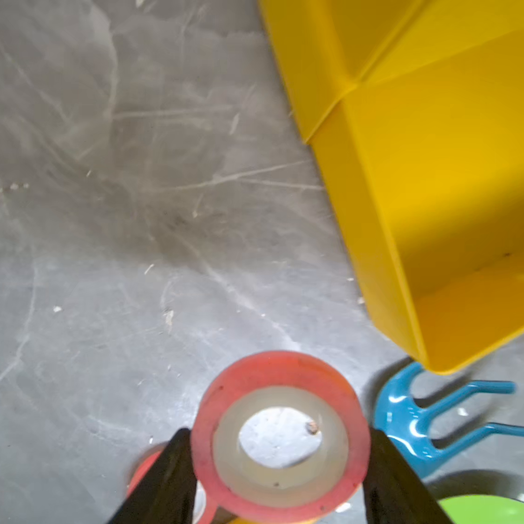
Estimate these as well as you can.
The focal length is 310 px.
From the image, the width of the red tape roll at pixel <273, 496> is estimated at 0.050 m.
